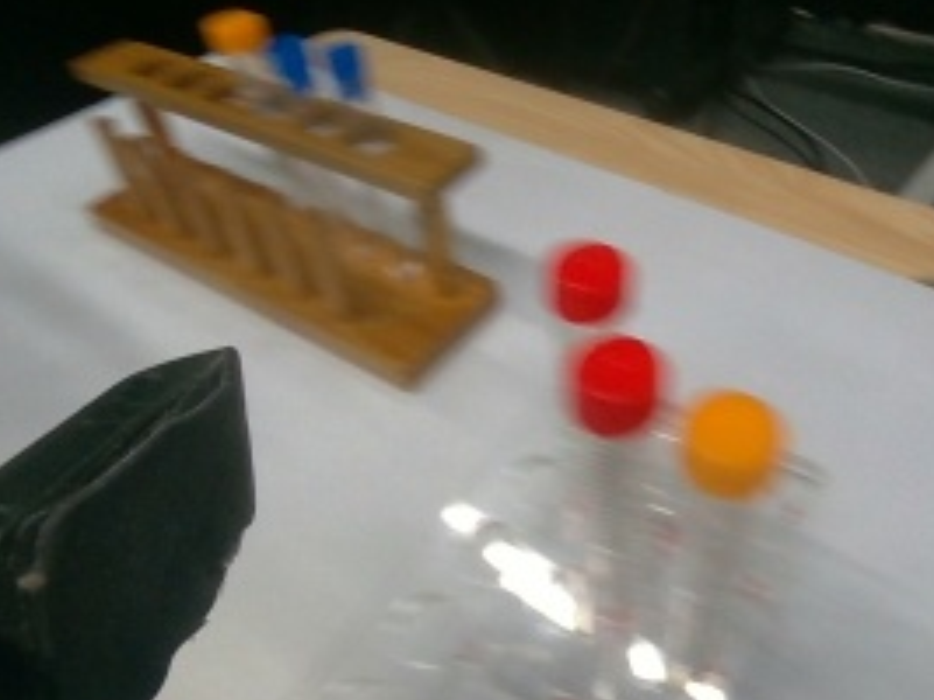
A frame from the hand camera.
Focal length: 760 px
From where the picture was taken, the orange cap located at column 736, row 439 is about 14.9 cm away.
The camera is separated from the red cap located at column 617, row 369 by 15.6 cm.
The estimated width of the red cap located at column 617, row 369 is 1.7 cm.
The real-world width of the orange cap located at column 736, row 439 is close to 2.0 cm.
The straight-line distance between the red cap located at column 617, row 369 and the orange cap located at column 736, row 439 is 2.7 cm.
